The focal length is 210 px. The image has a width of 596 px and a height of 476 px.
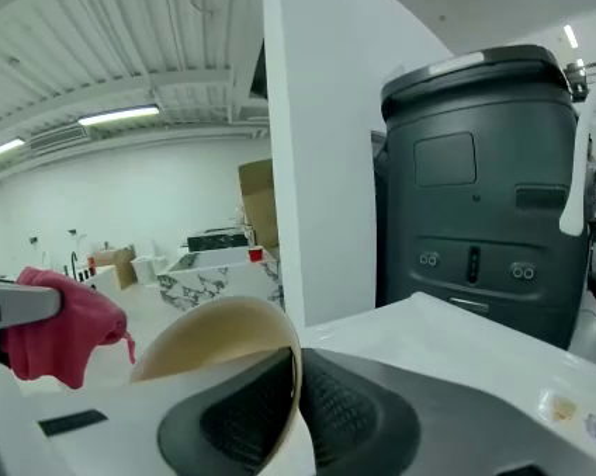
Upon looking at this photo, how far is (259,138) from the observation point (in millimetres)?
4313

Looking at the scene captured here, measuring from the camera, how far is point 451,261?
0.473 meters

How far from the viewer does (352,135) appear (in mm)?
551

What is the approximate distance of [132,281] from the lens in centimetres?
338.4

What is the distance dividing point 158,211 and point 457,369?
472.3 cm

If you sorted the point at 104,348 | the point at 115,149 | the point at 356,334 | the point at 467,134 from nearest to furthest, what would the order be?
the point at 356,334 → the point at 467,134 → the point at 104,348 → the point at 115,149

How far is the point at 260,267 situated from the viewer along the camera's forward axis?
2.691 feet

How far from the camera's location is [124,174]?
351.5 centimetres

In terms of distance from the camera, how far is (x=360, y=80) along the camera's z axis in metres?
0.544

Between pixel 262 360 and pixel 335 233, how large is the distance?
0.490 m

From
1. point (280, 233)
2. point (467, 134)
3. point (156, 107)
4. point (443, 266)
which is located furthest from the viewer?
point (156, 107)

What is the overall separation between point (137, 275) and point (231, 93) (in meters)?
3.567

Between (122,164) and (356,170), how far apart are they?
16.028 ft

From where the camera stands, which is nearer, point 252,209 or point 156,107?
point 252,209

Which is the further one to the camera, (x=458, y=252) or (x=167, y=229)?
(x=167, y=229)

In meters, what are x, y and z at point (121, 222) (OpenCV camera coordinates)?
(-3.544, -0.344, 3.558)

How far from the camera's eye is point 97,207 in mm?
3356

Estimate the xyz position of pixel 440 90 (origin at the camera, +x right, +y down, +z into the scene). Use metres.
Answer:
(0.357, -0.373, 0.419)

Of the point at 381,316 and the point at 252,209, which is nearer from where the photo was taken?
the point at 381,316

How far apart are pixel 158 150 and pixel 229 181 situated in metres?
1.635

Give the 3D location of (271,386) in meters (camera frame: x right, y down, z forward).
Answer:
(-0.012, 0.067, 0.084)

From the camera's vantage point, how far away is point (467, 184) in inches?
16.83

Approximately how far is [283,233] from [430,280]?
0.453 m
